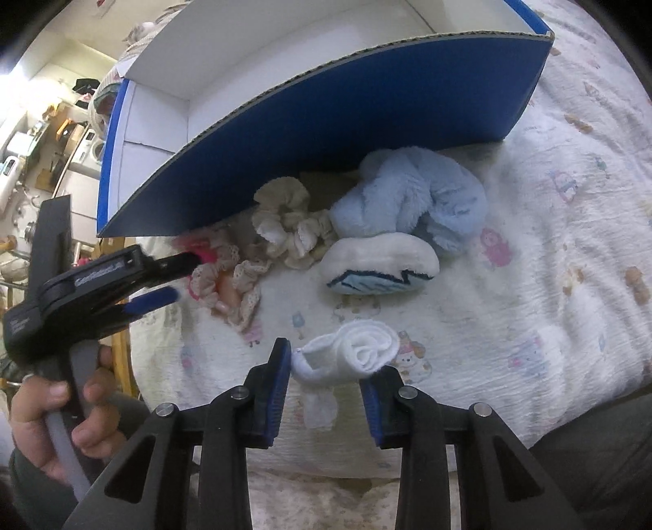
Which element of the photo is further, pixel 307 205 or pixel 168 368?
pixel 168 368

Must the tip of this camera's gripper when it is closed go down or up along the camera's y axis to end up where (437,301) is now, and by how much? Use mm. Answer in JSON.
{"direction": "up", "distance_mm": 26}

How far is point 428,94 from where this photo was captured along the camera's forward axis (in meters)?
0.080

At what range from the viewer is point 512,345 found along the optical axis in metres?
0.106

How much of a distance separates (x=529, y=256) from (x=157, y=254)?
38.6 cm

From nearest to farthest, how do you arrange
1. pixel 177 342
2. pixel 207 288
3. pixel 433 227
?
1. pixel 433 227
2. pixel 207 288
3. pixel 177 342

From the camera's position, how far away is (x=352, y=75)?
67mm

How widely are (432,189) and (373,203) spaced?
3.0 cm

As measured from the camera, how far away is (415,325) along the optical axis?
13.6 centimetres

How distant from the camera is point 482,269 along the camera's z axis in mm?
122

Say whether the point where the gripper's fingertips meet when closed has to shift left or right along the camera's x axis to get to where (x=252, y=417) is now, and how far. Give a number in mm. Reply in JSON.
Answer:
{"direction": "left", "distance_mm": 24}

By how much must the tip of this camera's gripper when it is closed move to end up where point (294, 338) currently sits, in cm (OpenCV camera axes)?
(-2.2, 0.2, 3.9)

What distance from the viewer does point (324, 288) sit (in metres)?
0.167

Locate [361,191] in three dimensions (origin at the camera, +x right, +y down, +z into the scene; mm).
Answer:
(19, -47, 122)

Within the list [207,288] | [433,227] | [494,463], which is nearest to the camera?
[494,463]

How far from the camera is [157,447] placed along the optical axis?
0.046 m

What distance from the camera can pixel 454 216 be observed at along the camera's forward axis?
10.7 cm

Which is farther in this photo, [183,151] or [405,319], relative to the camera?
[405,319]

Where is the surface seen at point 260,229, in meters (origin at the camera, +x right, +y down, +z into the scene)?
(-0.040, -0.033, 0.151)

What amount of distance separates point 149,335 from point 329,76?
1.100 feet

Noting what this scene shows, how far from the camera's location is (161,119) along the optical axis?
221mm

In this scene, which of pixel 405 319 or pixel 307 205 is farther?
pixel 307 205

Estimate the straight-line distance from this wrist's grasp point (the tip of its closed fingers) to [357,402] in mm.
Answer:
44

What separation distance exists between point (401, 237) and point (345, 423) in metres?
0.118

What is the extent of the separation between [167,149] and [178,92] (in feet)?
0.341

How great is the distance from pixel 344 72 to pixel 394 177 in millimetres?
55

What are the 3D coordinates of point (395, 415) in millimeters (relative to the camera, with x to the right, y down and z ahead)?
(23, 42, 70)
